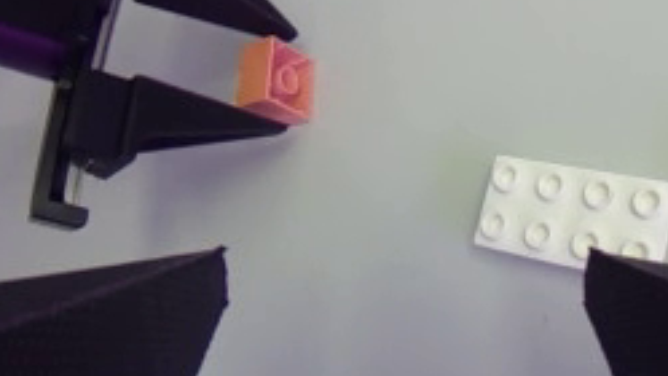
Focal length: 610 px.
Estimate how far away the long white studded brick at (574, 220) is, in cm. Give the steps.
Real size ≈ 3.2 cm
Edge pixels: (568, 263), (583, 171)
Apparent size = √((583 - 568)² + (263 - 171)²) = 93 px
Depth = focal length · real size / apparent size = 610 · 3.2 / 93 = 21.0 cm
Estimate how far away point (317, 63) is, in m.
0.29
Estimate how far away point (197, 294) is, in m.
0.10
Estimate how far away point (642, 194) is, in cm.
18.9
